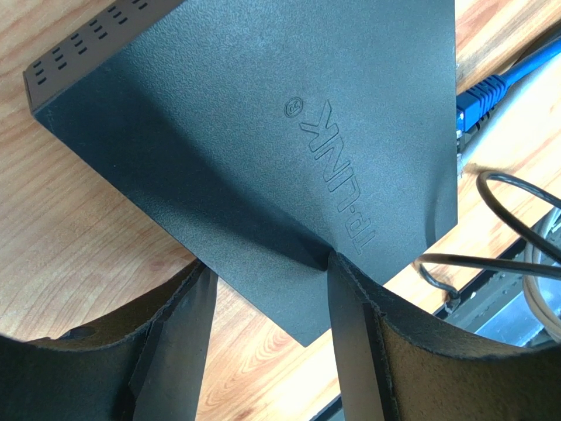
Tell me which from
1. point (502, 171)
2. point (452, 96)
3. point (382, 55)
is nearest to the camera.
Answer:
point (382, 55)

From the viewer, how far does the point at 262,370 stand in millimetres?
236

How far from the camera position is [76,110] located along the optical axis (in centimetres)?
7.1

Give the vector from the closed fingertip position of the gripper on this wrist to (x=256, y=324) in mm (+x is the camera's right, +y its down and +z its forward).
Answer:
(-9, 40, 50)

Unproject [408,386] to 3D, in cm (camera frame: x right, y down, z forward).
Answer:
(2.0, 2.8, 6.0)

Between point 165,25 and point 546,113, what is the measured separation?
0.795ft

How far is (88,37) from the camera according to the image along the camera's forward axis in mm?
79

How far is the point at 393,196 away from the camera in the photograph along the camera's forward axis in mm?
145

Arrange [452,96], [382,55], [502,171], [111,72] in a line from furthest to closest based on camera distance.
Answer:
[502,171] > [452,96] > [382,55] > [111,72]

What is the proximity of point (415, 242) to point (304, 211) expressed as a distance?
8.2cm

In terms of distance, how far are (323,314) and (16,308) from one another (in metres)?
0.118

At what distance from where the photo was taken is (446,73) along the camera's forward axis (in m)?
0.120

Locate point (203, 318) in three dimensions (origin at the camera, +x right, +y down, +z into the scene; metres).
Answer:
(-0.025, 0.035, 0.120)

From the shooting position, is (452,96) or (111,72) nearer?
(111,72)

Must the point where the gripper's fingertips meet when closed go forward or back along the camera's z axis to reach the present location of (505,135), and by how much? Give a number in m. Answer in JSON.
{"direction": "forward", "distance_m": 0.071}

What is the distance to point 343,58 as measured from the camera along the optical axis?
9.5 cm

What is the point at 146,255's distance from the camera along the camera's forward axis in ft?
0.434

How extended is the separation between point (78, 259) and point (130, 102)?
0.067 meters

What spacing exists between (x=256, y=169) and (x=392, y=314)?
4.9 centimetres

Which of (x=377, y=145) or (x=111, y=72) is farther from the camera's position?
(x=377, y=145)

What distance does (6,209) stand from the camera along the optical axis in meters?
0.098

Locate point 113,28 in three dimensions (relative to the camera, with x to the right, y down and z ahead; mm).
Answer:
(-34, -37, 76)

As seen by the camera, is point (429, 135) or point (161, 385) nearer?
point (161, 385)

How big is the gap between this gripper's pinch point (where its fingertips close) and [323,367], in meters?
0.176

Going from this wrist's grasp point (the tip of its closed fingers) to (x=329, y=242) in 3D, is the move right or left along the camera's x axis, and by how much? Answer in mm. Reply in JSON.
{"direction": "right", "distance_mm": 22}

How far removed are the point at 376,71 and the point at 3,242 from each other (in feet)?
0.370

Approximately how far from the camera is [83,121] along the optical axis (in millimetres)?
73
